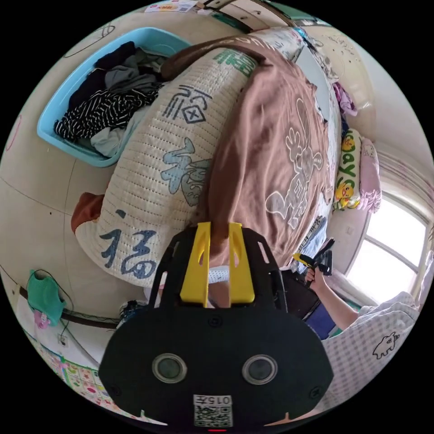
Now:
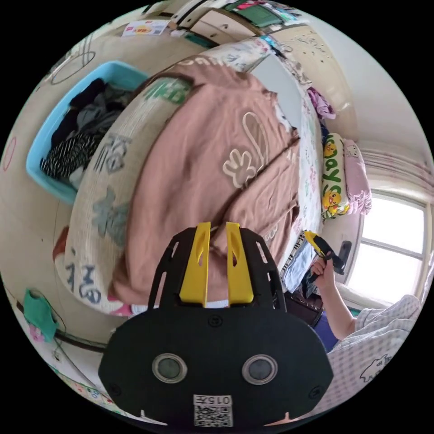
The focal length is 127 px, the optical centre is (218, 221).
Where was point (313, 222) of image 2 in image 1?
[326, 210]
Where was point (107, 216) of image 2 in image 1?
[184, 170]
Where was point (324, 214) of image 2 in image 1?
[335, 204]
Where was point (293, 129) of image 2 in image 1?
[325, 121]
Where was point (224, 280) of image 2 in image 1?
hidden
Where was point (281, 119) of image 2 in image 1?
[318, 110]
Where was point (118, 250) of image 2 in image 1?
[188, 210]
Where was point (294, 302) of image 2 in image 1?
[300, 284]
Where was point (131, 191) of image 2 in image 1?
[213, 145]
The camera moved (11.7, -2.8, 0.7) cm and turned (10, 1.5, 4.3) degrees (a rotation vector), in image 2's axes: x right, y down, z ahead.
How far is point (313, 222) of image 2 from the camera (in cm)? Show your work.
In image 1: (326, 210)
Lens distortion: too large to triangulate
Depth by eye ~ 88.2 cm
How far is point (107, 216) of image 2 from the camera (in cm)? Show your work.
In image 1: (184, 170)
Lens distortion: too large to triangulate
Depth by eye ~ 15.0 cm
